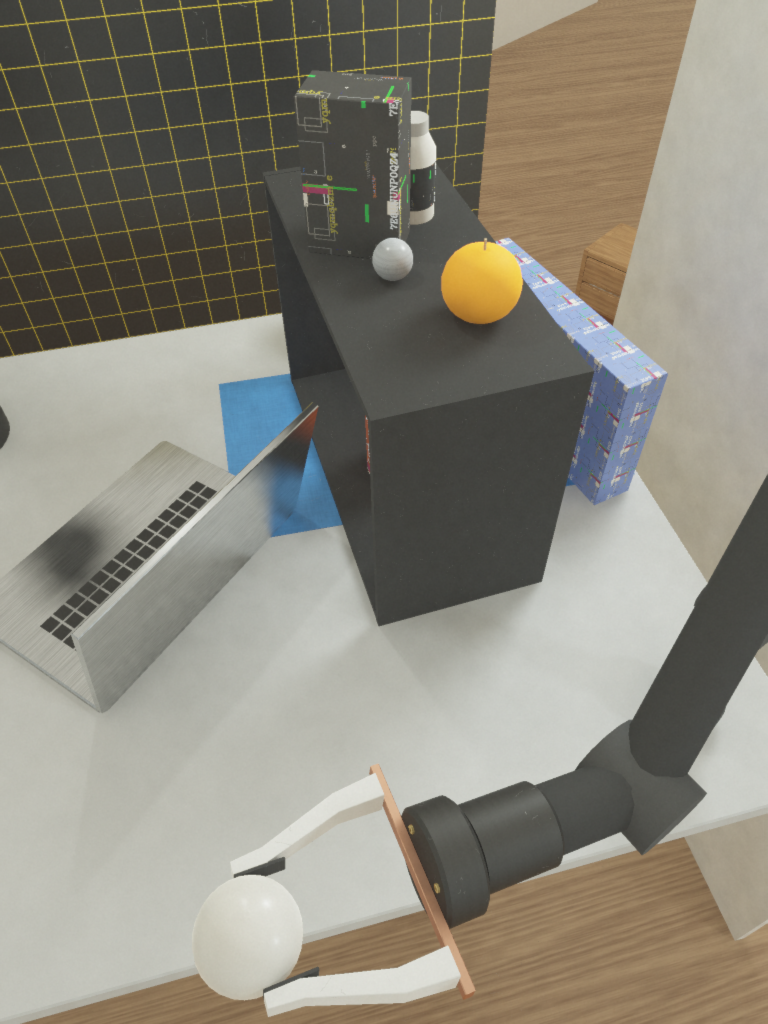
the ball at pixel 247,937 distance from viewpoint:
374 millimetres
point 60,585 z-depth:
904 millimetres
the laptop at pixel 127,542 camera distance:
944 millimetres
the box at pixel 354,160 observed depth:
713 millimetres
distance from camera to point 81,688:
818 millimetres
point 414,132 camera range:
764 millimetres
